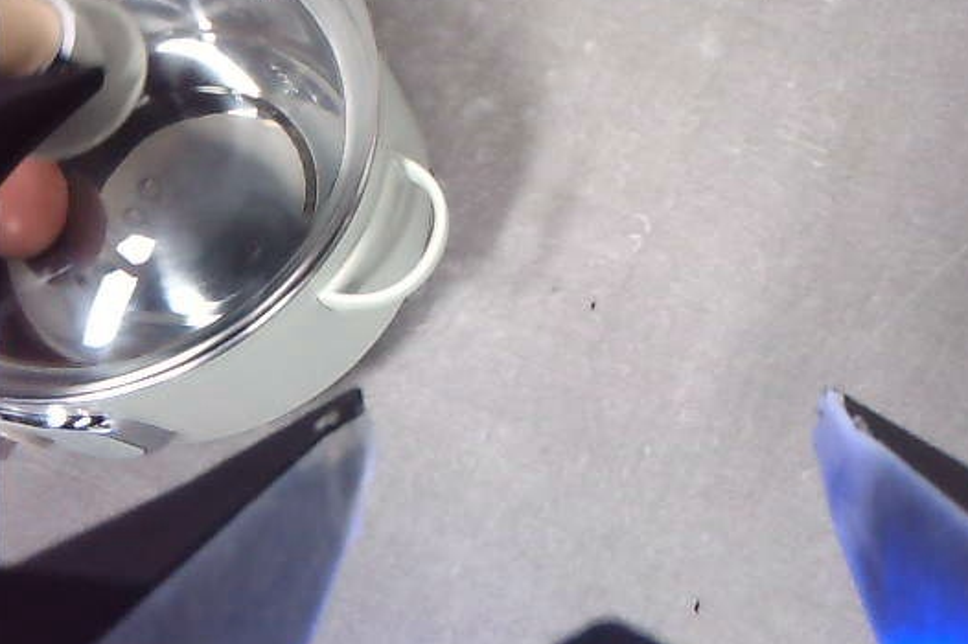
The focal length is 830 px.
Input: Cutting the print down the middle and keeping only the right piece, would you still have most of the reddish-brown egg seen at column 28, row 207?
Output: No
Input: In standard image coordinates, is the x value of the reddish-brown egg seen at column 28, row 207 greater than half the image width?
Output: No
